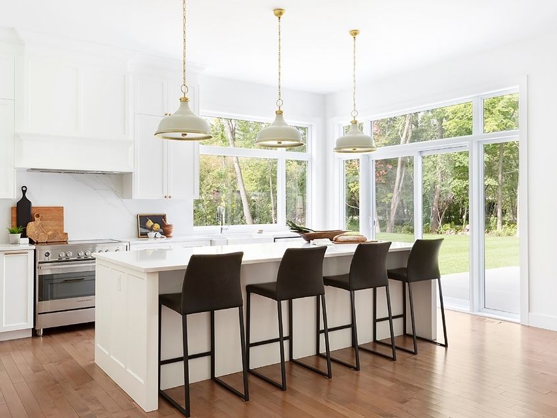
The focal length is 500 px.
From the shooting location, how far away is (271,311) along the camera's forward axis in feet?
12.8

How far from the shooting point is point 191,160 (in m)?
6.07

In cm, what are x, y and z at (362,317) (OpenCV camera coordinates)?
(76, 98, 448)

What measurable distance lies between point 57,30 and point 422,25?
3.57m

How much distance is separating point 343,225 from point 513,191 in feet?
9.08

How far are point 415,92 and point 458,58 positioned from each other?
0.70m

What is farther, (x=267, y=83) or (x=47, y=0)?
(x=267, y=83)

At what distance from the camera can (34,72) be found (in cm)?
494

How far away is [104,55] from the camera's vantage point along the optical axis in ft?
17.4

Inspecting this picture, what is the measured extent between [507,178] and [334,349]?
9.29 feet

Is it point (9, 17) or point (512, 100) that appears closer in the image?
point (9, 17)

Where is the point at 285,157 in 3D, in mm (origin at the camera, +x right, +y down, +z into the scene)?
(109, -781, 7605)

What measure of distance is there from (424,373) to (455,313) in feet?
7.44

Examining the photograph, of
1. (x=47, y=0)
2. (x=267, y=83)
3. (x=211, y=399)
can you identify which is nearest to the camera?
(x=211, y=399)

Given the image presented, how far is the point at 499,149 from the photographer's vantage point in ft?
18.2

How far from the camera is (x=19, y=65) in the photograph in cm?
493

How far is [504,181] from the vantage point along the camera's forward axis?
18.1 feet

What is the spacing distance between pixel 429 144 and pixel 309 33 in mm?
2250

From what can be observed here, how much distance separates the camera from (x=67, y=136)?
509cm

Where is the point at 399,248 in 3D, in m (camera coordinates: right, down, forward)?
(1.11, 0.36, 4.57)

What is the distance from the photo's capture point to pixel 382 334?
4.63 metres

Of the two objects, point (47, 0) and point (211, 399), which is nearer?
point (211, 399)

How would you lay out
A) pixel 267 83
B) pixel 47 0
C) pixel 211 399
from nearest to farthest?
pixel 211 399, pixel 47 0, pixel 267 83
